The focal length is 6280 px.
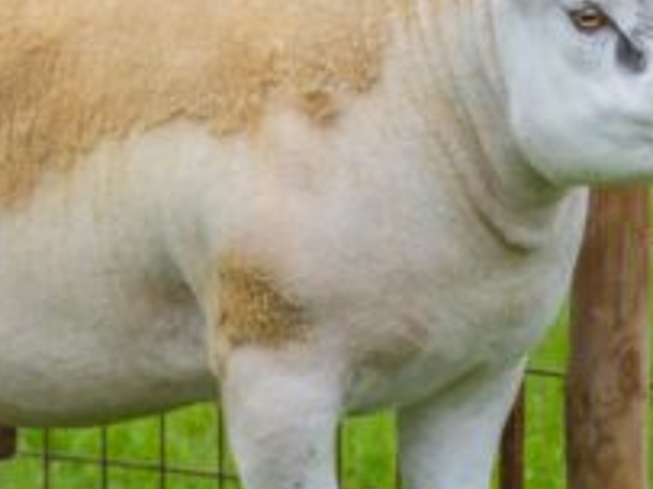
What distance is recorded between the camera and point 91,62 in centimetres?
906

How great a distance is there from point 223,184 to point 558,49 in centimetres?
58

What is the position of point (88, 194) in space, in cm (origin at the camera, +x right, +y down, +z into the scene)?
(-34, -7, 899)

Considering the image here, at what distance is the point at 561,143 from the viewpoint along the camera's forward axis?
8.34 metres

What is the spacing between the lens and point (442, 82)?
340 inches

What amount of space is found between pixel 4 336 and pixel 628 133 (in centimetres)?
136

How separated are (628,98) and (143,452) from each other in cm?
434

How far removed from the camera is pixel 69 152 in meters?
9.04

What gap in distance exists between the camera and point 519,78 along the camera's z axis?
844 cm

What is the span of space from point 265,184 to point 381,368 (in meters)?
0.32

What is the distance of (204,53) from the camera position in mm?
8865

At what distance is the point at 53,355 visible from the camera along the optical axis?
9166mm

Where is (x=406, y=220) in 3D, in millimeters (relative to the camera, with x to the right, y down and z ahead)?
(109, -33, 8556)

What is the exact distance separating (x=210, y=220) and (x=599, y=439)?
135 cm

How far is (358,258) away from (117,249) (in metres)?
0.53

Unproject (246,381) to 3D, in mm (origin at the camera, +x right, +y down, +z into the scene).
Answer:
(-111, 189, 8663)

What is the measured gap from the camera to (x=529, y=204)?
8634 mm

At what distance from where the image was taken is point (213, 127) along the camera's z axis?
8748mm
